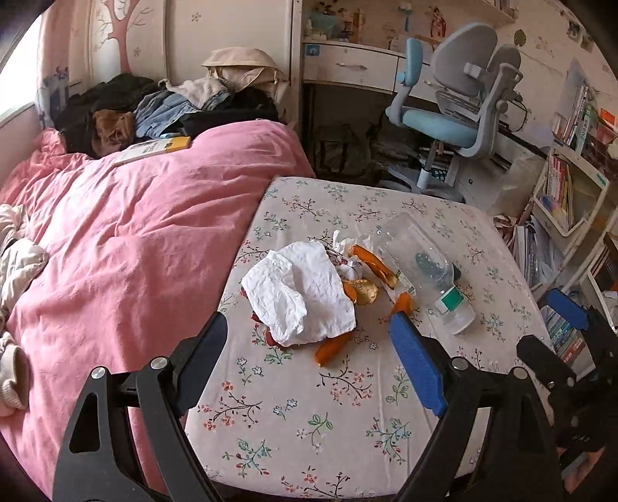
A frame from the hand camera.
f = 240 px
Is it more than 7cm from the camera to the spot at (364, 431)? (yes/no)
yes
Estimate depth: the spot at (245, 138).
The spot at (245, 138) sits about 51.2cm away.
Estimate the depth separation of the spot at (192, 116) relative to the crumpled white paper tissue at (299, 293).
37.8cm behind.
quick q: the pink quilt at (128, 247) under 10cm from the cam? (yes/no)
no
Range to the spot at (508, 256)?
I'd say 33.9cm.
Now find how far the spot at (192, 116) is from the pink quilt at (128, 247).
They're about 55.4cm apart.
Depth ordering question: the spot at (316, 292) in front of the spot at (417, 118) relative to the camera? (yes/no)
yes
Camera-to-spot at (127, 244) range?
Somewhere near 24.2cm.
